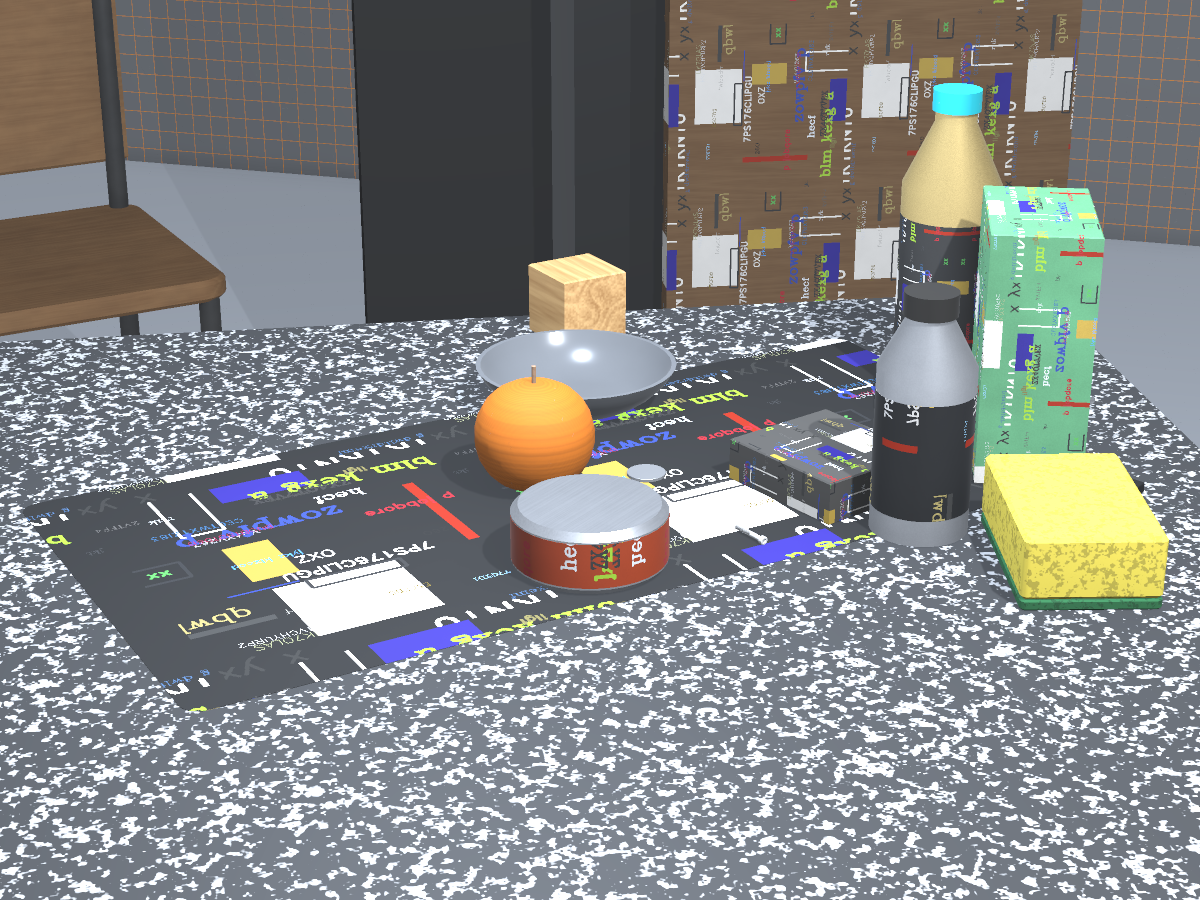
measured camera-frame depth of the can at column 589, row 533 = 113cm
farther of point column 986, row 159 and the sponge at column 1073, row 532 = point column 986, row 159
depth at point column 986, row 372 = 125cm
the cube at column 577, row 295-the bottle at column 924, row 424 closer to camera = the bottle
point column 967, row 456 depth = 119cm
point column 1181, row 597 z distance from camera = 114cm
